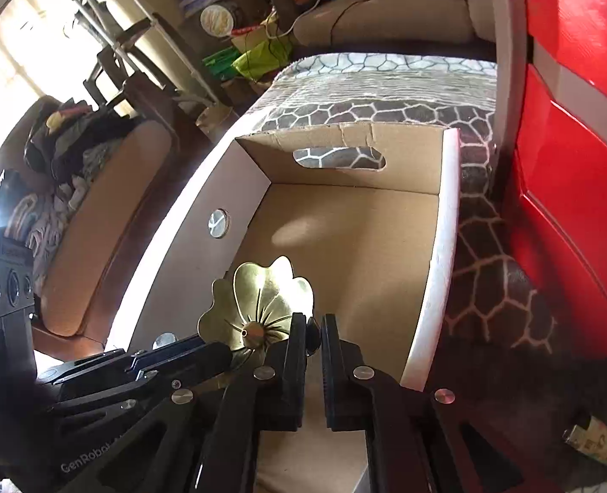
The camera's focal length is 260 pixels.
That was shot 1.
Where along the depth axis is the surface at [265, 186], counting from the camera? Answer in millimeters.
248
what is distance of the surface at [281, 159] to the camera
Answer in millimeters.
215
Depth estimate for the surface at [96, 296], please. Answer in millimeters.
579
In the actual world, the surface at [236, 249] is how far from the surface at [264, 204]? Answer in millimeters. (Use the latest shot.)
49
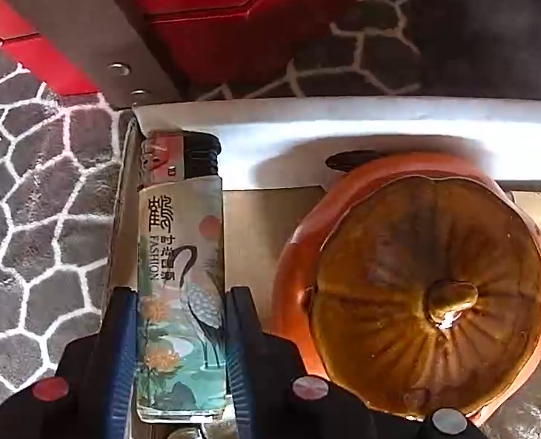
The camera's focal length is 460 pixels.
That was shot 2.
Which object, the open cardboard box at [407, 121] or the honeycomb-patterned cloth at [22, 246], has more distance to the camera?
honeycomb-patterned cloth
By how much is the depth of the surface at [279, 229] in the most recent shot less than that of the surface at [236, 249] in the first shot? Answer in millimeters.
35
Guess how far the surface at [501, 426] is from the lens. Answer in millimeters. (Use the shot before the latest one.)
91
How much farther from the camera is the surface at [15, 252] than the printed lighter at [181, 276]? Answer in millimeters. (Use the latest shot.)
90
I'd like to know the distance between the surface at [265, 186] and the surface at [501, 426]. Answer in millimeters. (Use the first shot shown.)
271
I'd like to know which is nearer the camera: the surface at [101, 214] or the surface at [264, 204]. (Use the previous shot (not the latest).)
surface at [264, 204]
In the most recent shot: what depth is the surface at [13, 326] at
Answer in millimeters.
202
